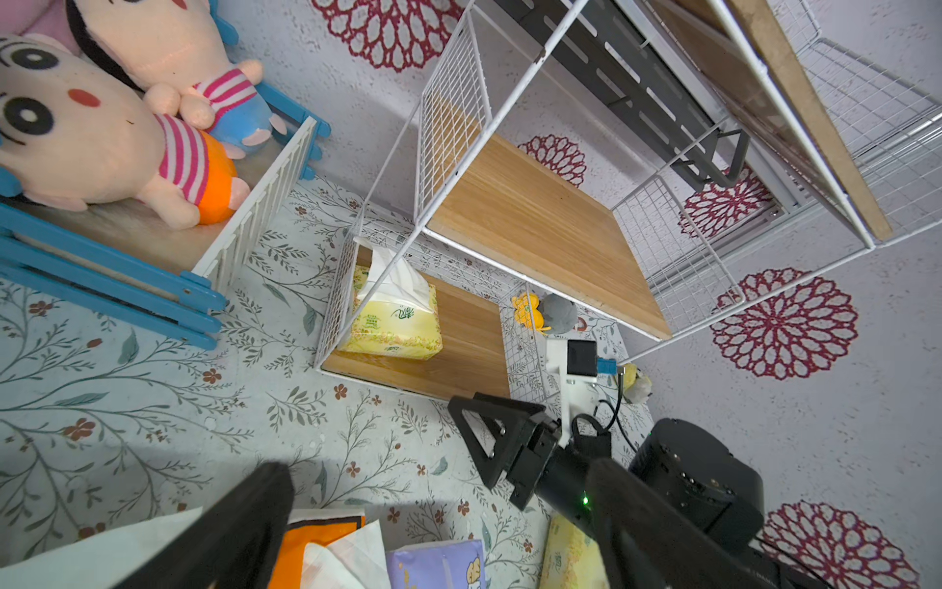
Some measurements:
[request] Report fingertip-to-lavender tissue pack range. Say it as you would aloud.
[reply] Twenty-six centimetres
